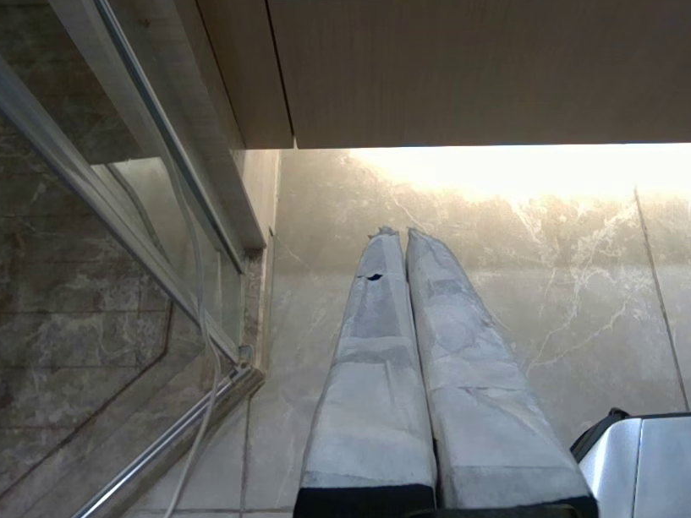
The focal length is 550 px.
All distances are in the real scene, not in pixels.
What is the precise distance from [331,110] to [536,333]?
1.377ft

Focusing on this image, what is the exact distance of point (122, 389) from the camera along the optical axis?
71.1 cm

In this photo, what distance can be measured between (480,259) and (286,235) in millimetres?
298

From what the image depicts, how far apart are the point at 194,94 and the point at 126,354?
398 mm

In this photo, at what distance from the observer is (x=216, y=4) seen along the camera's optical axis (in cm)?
47.8

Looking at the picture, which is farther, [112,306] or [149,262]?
[112,306]

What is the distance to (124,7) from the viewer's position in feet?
1.31

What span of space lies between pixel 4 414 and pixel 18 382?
43mm

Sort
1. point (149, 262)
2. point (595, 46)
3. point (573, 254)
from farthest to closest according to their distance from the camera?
point (573, 254)
point (595, 46)
point (149, 262)

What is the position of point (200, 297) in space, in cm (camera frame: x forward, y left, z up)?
(55.4, 14.9, -4.2)

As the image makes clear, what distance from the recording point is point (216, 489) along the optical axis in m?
0.67

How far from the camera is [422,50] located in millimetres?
523

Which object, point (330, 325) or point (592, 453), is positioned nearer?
point (592, 453)

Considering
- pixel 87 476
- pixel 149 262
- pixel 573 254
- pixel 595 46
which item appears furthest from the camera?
pixel 573 254

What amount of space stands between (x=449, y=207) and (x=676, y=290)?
349mm

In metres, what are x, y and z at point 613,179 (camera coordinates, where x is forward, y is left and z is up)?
(0.859, -0.424, 0.124)

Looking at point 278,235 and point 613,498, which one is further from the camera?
point 278,235

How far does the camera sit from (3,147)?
0.89 metres

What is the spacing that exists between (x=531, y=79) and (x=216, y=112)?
0.32 meters

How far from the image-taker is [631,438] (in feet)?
1.52

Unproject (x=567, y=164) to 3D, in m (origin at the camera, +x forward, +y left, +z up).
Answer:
(0.875, -0.357, 0.150)

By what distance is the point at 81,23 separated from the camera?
33.9 centimetres

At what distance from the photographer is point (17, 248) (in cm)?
81.3
